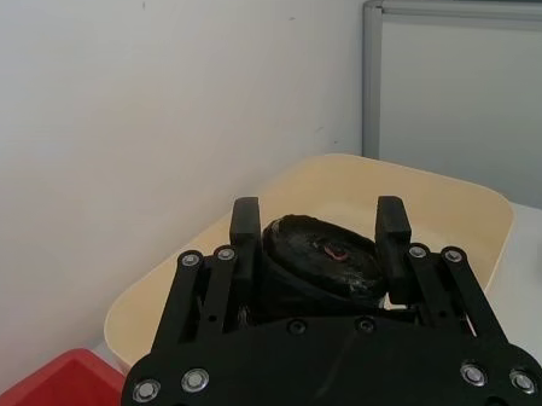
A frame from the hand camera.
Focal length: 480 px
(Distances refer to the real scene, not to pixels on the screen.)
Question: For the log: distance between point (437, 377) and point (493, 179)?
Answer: 69.1 centimetres

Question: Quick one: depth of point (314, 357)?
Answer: 11.0 centimetres

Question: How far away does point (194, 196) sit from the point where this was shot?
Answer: 54.7 centimetres

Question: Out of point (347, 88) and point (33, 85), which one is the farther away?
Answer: Point (347, 88)

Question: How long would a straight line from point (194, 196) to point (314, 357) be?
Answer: 44.9 centimetres

